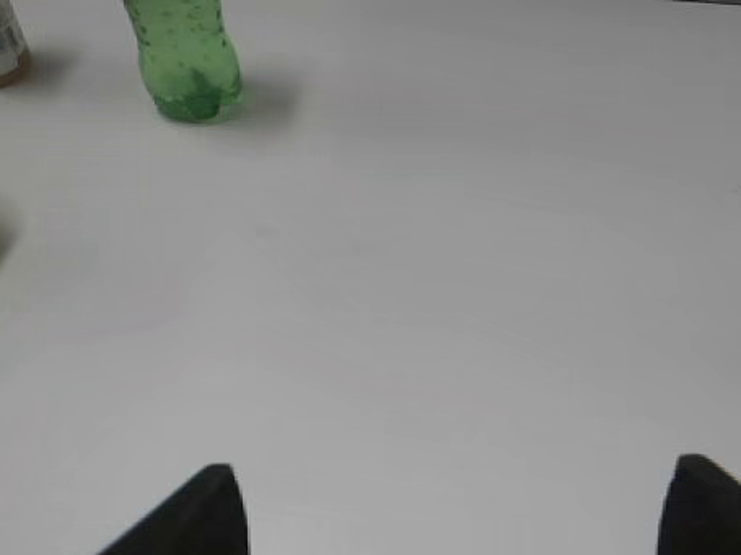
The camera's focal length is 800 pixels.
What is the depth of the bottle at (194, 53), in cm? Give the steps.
Actual size: about 5.5 cm
Opposite edges: (141, 66), (231, 45)
Size in pixels = sqrt((231 - 141)^2 + (66 - 45)^2) = 92 px
Distance from the camera = focal length * actual size / size in pixels = 800 * 5.5 / 92 = 47.8 cm
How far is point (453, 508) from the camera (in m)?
0.36
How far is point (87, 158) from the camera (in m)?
0.49
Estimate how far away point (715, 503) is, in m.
0.10
